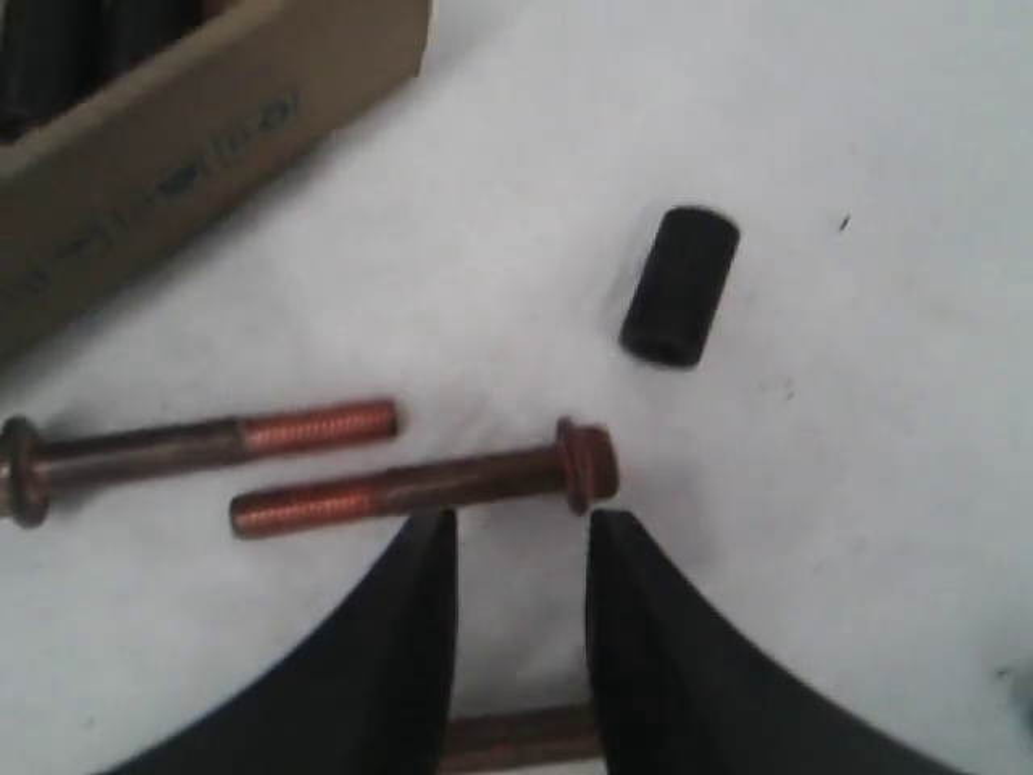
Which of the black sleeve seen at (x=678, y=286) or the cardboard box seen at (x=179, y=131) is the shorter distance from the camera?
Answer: The cardboard box
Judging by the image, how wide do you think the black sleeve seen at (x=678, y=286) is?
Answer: Approx. 0.7 inches
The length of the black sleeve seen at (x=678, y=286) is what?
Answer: Approx. 1.4 inches
